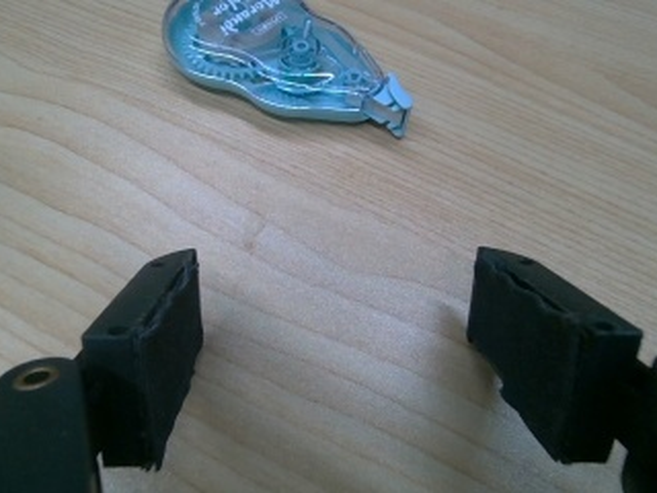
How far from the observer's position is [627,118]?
0.153 m

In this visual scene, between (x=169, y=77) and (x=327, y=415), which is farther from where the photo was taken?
(x=169, y=77)

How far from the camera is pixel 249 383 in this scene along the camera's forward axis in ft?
0.329

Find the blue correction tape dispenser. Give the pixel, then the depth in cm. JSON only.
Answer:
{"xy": [284, 56], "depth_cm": 14.1}

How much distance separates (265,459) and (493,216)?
0.087m

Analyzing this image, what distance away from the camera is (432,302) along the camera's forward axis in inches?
4.47

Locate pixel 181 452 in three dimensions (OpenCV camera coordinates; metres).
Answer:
(-0.031, 0.044, 0.092)

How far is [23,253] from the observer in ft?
0.369

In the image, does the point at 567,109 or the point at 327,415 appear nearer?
the point at 327,415

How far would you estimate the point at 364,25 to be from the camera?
171 millimetres

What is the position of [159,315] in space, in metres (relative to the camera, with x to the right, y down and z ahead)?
(-0.025, 0.010, 0.065)

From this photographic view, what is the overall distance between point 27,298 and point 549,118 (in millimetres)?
163

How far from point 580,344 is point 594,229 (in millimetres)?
77

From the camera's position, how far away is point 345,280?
0.115 meters

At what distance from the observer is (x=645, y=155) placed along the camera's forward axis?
0.145 metres

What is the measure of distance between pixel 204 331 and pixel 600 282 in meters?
0.102

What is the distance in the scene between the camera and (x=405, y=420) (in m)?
0.099

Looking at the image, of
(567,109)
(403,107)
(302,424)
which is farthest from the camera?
(567,109)
